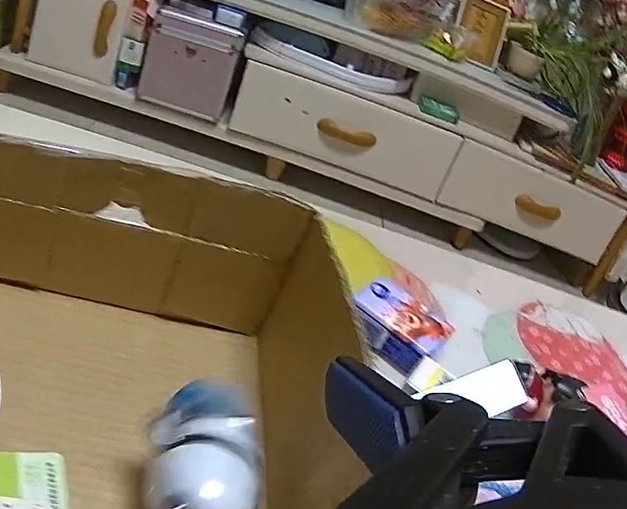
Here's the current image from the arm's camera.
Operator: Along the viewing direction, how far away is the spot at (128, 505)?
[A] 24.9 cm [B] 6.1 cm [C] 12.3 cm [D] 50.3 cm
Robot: A
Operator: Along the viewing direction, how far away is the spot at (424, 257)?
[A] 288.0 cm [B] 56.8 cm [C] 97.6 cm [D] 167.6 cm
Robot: B
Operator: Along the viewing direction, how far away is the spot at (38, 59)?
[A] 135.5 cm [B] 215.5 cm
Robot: A
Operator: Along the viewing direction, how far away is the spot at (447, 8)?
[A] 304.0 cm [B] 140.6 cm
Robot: B
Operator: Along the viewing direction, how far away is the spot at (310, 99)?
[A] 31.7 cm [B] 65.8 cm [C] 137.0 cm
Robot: C
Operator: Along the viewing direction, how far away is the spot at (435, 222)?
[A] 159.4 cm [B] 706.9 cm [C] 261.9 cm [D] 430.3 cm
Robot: A
